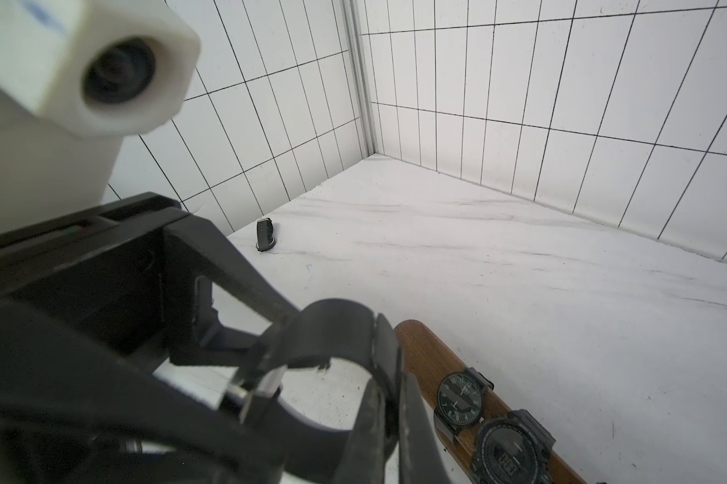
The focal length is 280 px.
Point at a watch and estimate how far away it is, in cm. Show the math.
Position in the image: (514, 441)
Opposite edges: (475, 446), (552, 446)
Size in the image = 552 - 475 = 77 px
Physical size ≈ 5.6 cm
Distance = focal length · physical size / size in the image = 280 · 5.6 / 77 = 20.4 cm
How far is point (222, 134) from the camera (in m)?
0.640
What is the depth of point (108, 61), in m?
0.065
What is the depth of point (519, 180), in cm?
61.3
